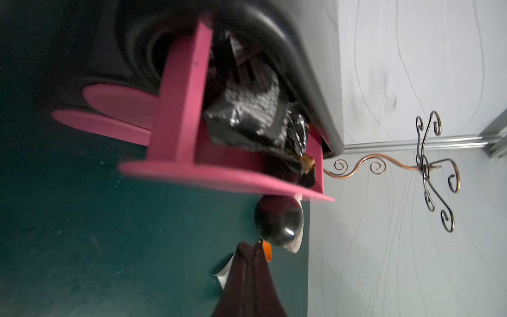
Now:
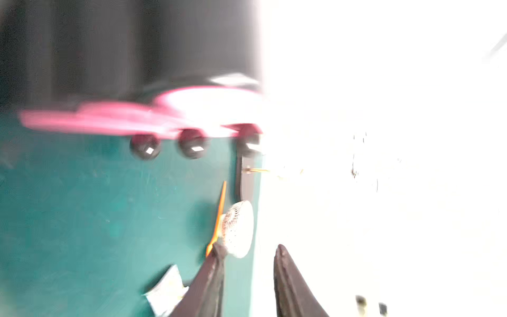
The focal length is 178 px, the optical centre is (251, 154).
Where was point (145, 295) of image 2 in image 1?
[215, 275]
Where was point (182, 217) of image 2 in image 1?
[239, 211]
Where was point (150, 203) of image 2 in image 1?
[214, 198]
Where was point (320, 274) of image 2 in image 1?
[382, 279]
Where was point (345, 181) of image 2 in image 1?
[410, 176]
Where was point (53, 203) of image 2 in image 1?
[153, 197]
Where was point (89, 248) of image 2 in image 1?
[176, 232]
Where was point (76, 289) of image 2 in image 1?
[169, 263]
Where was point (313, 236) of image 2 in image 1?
[371, 237]
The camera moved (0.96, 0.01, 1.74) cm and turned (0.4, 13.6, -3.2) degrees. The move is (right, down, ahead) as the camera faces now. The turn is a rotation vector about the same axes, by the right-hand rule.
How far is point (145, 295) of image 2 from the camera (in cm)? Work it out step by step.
Same point in image 1: (215, 275)
Lens distortion: small, but non-square pixels can throw off triangulation
Depth by eye ≈ 21.7 cm
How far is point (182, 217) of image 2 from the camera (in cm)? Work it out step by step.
Same point in image 1: (239, 211)
Lens distortion: small
Without the rotation = (239, 211) rotated by (-0.4, -13.6, 3.2) degrees = (192, 213)
Shift in x = 192 - 182 = 10 px
Pixels from centre = 192 - 251 = -59 px
Depth = (focal length · move right - pixels from centre · move ahead) / shift = (178 · 0.96 - (-59) · 1.74) / 10 = (170.88 - (-102.66)) / 10 = 273.54 / 10 = 27.4 cm
